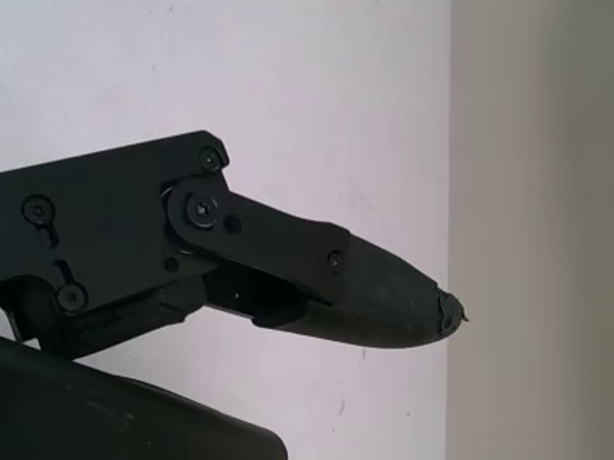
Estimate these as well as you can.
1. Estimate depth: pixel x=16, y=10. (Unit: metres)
0.201
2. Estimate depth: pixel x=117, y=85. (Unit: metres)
0.238
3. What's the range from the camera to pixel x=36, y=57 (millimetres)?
204
